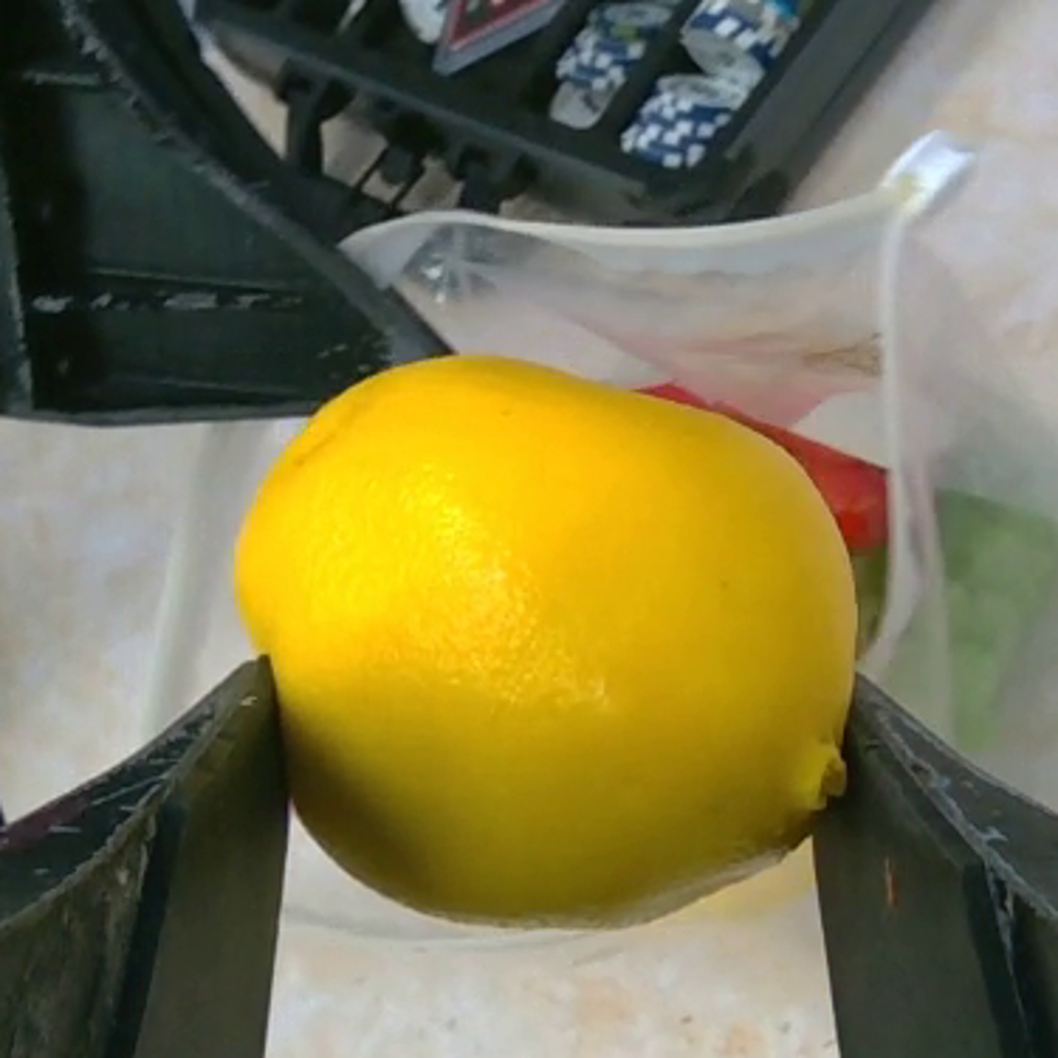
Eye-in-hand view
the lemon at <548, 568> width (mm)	64
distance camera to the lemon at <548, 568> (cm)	11.7
